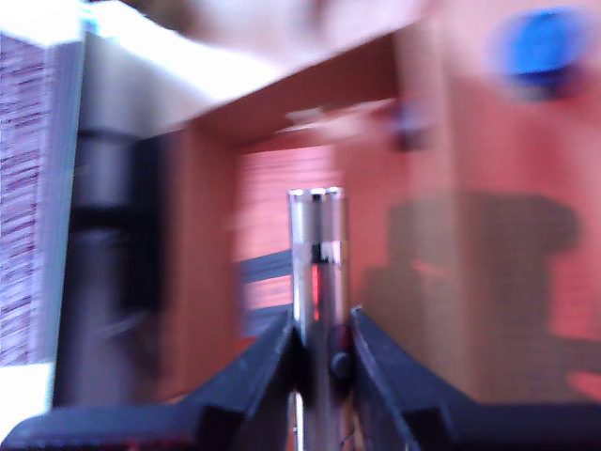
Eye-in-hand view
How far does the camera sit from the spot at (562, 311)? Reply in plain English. 211 mm, roughly.
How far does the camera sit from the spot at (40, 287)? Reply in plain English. 294 mm, roughly.
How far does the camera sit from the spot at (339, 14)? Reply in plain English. 323 mm, roughly.
